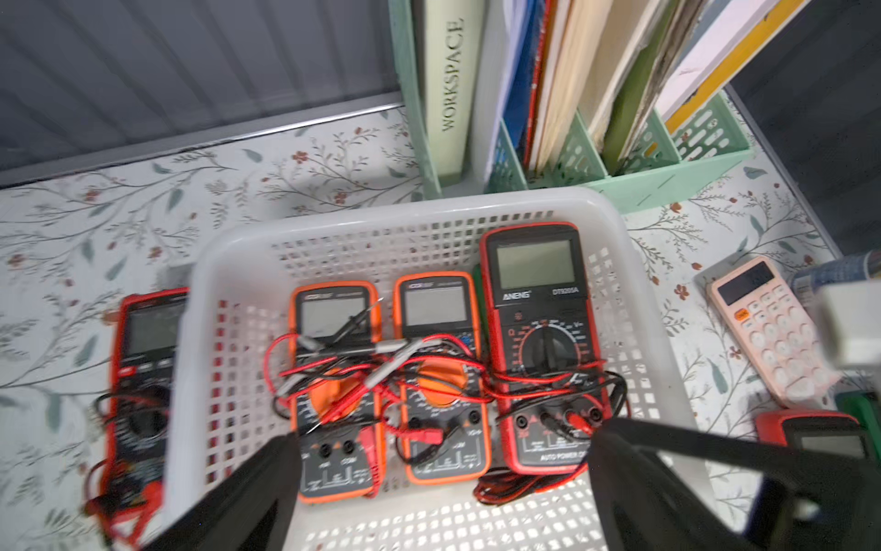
tool tip to the red-cased rectangular multimeter near (337, 469) (mm) = 207
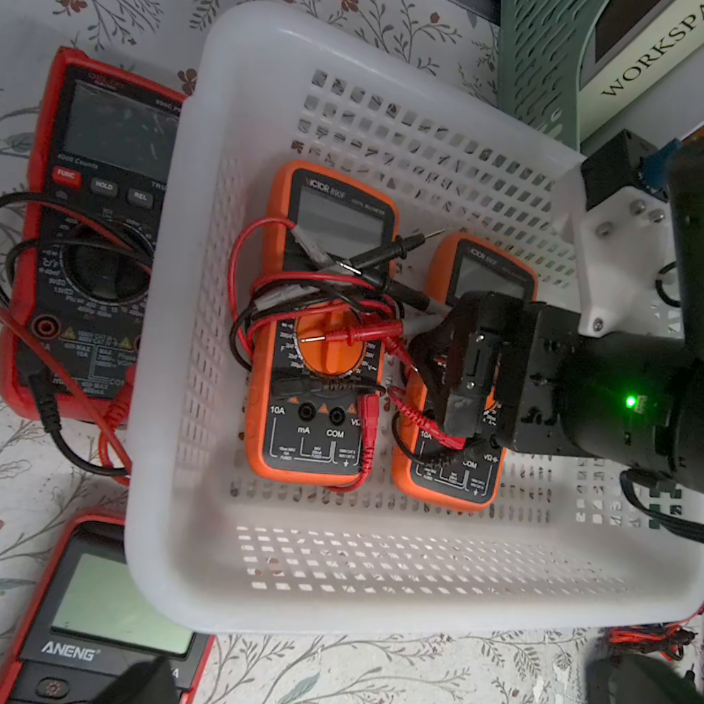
tool tip to the red-booted black ANENG multimeter near (91, 628) (mm) = 199
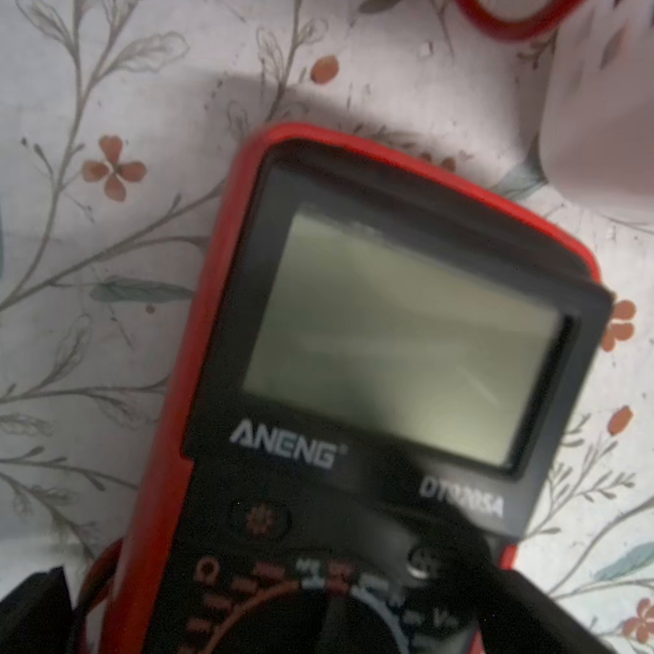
tool tip to the red-cased rectangular multimeter near (397, 322) (mm) = 61
